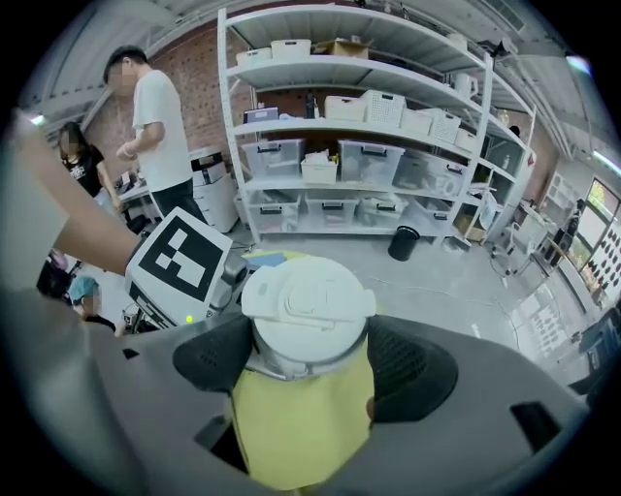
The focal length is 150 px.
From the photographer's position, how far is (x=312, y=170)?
92.0 cm

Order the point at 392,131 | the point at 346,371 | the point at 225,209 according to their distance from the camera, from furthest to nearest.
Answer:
the point at 225,209, the point at 392,131, the point at 346,371

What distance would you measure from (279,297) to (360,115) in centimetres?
110.6

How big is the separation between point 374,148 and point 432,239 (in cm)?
128.5

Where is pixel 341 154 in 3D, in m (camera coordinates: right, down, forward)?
(0.214, -0.623, 0.920)

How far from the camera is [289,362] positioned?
6.8cm

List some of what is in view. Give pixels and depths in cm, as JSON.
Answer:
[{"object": "lid", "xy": [307, 300], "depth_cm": 8.0}]

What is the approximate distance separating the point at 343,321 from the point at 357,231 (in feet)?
4.246

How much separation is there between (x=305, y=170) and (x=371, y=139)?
2.935 feet

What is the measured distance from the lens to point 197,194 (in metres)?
1.178

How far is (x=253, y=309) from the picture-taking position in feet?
0.250

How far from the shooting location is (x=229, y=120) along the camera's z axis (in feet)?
2.328

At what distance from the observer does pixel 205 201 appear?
1230 millimetres

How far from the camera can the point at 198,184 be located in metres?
1.137

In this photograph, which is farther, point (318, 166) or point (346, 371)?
point (318, 166)

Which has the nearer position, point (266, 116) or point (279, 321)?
point (279, 321)

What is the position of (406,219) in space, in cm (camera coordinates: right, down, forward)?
(89.4, -22.8, 122.1)

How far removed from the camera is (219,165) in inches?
49.22
